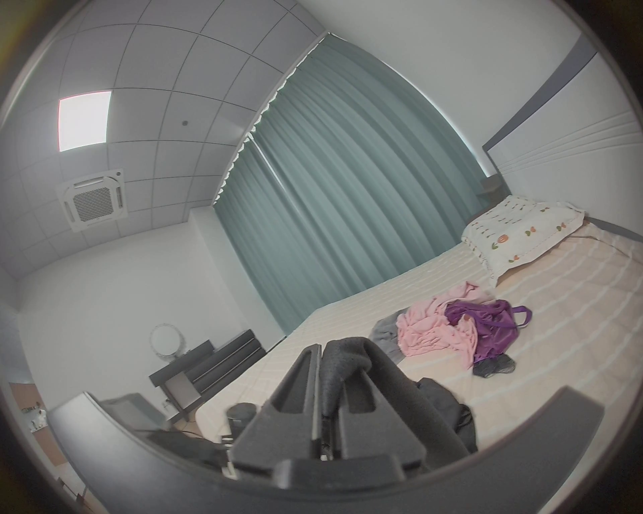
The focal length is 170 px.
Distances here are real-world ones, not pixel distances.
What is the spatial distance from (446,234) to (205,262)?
346.3cm

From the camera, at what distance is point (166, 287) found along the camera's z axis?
214.1 centimetres

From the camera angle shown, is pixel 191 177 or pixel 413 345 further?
pixel 191 177

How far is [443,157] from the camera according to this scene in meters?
1.103

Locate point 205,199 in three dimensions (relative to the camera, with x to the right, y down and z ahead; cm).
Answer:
(-209.7, -105.1, 270.5)

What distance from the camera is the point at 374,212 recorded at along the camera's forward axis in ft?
5.025

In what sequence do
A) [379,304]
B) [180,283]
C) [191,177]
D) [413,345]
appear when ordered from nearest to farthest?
[413,345], [379,304], [191,177], [180,283]

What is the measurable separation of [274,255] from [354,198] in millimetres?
1375

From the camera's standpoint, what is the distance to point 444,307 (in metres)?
0.428

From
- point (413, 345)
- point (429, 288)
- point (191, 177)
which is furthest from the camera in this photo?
point (191, 177)

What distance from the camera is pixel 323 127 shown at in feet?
4.949

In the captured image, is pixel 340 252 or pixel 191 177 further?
pixel 191 177

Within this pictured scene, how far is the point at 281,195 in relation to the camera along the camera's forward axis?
2034mm

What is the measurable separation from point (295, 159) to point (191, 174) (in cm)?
162.1

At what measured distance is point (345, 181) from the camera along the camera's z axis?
158.1 centimetres

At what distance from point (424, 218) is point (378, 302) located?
2.827 ft

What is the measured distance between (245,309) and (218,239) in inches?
51.25

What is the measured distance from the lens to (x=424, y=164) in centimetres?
119.2

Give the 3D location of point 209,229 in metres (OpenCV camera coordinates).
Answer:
(-1.987, -0.502, 2.749)

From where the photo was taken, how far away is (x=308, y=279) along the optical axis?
2.189 m

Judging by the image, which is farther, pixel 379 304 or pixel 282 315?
pixel 282 315

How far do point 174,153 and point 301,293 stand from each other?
2.481m

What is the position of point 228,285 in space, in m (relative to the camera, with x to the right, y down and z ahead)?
(-1.499, 0.449, 2.595)
